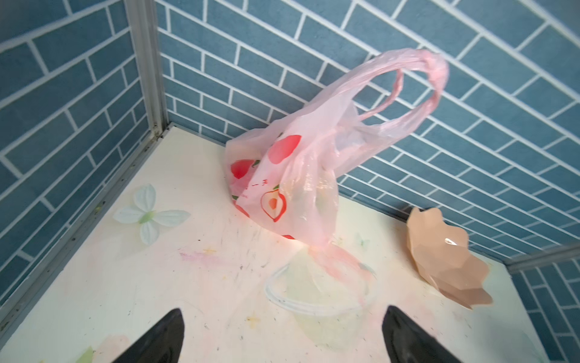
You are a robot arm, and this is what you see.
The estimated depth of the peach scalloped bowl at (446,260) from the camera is 0.599 metres.
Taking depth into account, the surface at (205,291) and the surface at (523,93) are 0.639 metres apart.
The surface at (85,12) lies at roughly 0.278 metres from the camera.
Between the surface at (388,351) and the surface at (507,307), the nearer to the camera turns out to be the surface at (388,351).
